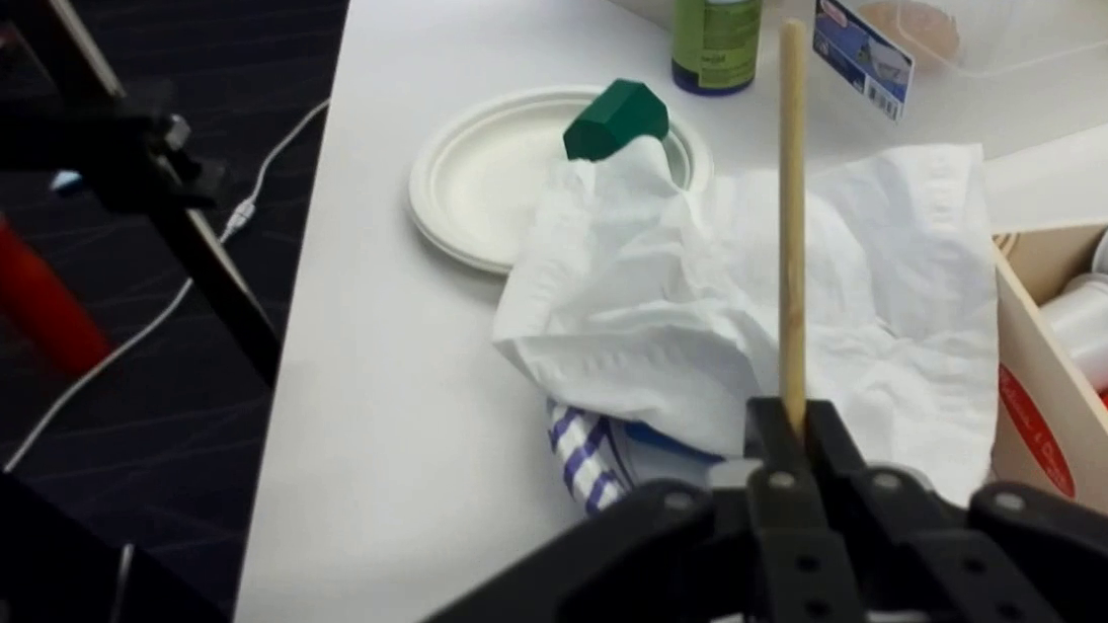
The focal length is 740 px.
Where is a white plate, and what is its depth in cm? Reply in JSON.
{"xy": [483, 165], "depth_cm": 39.0}
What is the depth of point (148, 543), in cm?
110.9
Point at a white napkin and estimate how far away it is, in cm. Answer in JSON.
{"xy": [897, 332], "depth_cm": 24.4}
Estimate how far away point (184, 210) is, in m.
0.285
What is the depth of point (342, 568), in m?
0.253
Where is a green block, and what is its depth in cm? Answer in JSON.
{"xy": [623, 114], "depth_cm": 36.2}
